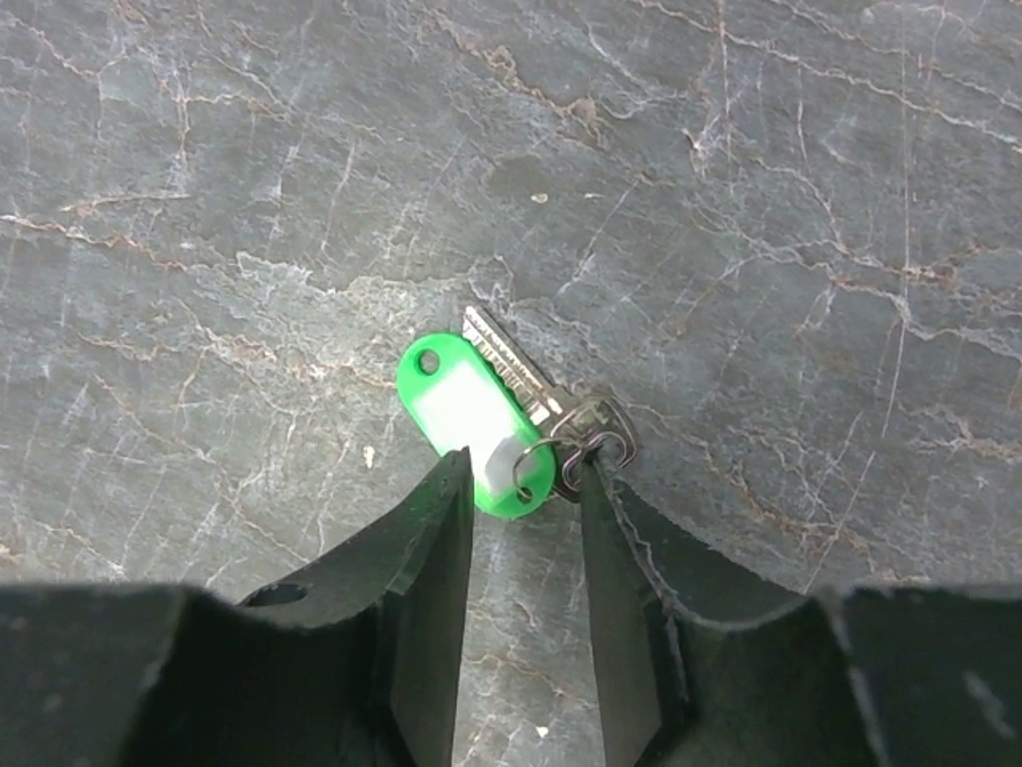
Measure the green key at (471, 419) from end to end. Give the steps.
Actual size ~ 4.9 cm
Opposite edges: (414, 341), (536, 508)
Size in pixels = sqrt((536 - 414)**2 + (508 - 341)**2) = 207 px
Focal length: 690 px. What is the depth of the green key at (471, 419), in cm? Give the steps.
Depth = focal length * actual size / size in pixels = 690 * 4.9 / 207 = 16.3 cm
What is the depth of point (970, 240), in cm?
15.1
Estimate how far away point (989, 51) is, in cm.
14.8
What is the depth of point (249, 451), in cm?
17.5
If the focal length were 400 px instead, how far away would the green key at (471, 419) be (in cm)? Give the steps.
Depth = focal length * actual size / size in pixels = 400 * 4.9 / 207 = 9.5 cm
